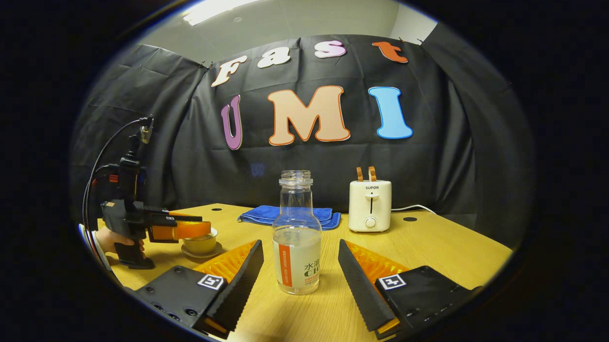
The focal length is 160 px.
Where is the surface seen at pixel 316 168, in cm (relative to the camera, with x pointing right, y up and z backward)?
(5.1, 1.5, -68.1)

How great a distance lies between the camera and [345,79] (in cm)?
63.4

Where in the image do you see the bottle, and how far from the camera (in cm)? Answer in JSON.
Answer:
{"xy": [297, 239], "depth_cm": 15.8}

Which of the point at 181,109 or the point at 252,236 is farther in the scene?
the point at 181,109

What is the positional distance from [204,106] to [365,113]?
1.055m

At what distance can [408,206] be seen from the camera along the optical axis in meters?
0.571

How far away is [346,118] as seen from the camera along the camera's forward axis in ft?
2.103

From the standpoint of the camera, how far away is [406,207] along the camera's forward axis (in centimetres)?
57.1

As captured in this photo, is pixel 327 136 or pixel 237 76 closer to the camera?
pixel 327 136

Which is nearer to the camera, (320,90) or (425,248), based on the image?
(425,248)

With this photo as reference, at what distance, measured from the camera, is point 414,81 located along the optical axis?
53.0 centimetres

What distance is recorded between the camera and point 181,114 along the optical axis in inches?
33.64

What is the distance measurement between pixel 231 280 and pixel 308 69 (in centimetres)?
93.5

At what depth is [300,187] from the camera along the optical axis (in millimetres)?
175

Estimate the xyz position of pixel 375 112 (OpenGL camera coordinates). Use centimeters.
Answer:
(31.5, 30.0, -60.5)

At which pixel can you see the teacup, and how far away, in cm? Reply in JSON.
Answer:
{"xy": [201, 243], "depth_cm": 22.5}

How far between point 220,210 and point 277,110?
635mm

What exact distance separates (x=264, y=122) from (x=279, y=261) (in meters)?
0.731

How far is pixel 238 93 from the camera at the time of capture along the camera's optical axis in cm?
79.3
